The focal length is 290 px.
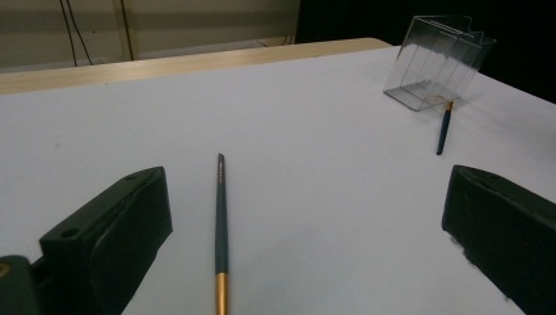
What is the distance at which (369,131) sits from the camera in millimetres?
315

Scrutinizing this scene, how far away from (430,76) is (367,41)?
0.365 meters

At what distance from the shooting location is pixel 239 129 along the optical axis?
0.281m

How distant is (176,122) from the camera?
0.273 meters

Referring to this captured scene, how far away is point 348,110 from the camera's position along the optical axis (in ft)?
1.130

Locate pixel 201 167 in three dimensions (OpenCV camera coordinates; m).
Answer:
(-0.063, 0.008, 0.232)

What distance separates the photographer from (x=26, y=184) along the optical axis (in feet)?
0.634

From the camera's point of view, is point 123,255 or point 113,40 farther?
point 113,40

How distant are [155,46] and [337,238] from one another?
1493 mm

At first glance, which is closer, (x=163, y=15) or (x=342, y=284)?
(x=342, y=284)

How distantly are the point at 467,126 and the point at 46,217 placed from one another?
0.438m

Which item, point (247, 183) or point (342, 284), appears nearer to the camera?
point (342, 284)

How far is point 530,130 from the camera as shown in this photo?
38.2 cm

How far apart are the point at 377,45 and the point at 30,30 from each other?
126.4cm

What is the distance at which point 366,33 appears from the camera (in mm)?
1198

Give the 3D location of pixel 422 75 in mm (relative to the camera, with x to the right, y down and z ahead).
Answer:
(180, -102, 352)

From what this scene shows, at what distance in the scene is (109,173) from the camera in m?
0.212
